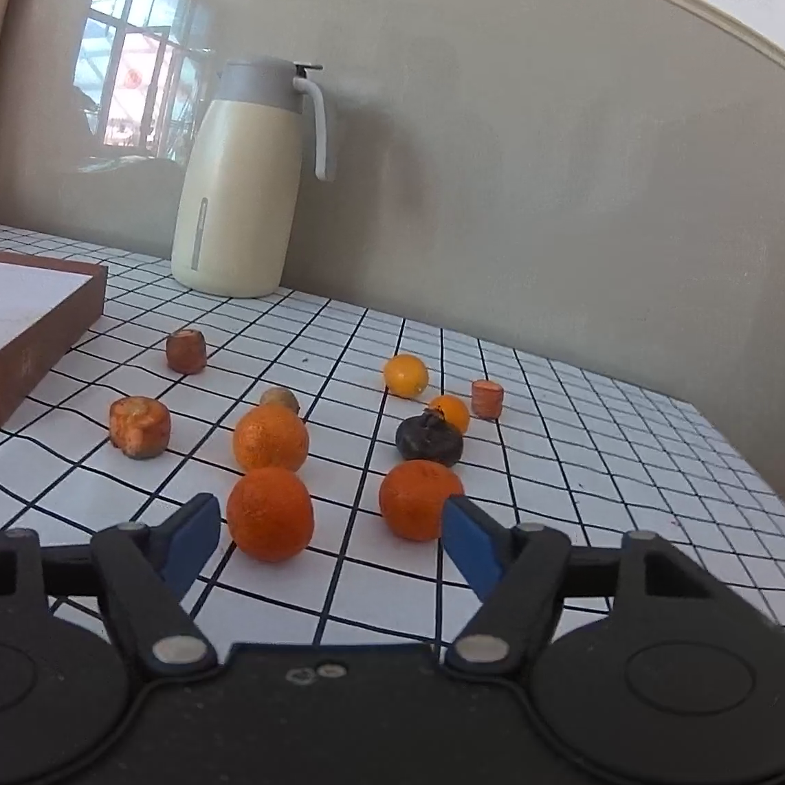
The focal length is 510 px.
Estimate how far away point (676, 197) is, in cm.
52.6
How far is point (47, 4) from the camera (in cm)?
58.4
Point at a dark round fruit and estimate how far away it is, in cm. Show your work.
Location: (427, 438)
Opposite edges: (396, 431), (462, 442)
Span in pixels = √((462 − 396)² + (442 − 431)²) = 67 px
Real span ≈ 4.2 cm
Distance from the camera = focal length × real span ÷ span in pixels = 510 × 4.2 ÷ 67 = 32.0 cm
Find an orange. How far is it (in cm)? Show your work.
Location: (270, 512)
Opposite edges: (270, 467), (270, 561)
Span in pixels = 561 − 467 = 94 px
Real span ≈ 4.0 cm
Distance from the camera = focal length × real span ÷ span in pixels = 510 × 4.0 ÷ 94 = 21.7 cm
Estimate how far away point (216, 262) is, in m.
0.53
